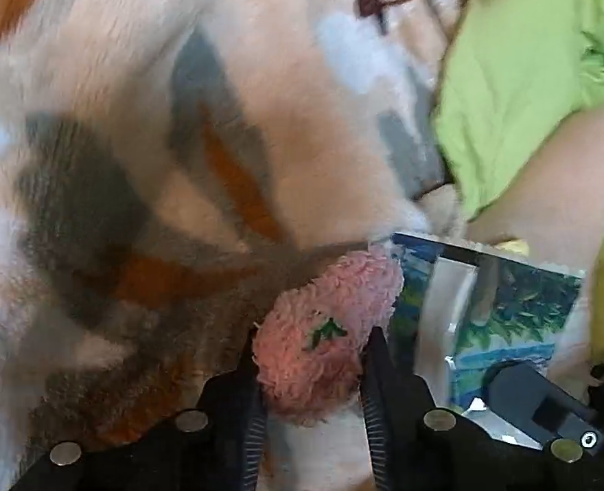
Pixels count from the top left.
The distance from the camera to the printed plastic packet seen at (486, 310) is 119 mm.
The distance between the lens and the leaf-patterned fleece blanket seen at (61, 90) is 86 mm.
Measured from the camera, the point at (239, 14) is 134 mm away.
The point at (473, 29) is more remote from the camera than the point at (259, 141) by 68 mm.
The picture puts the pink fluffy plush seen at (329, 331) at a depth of 100 mm.
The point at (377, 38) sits 188 mm from the camera.
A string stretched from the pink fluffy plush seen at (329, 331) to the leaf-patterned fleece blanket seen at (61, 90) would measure 88 mm.
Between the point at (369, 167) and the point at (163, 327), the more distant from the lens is the point at (369, 167).
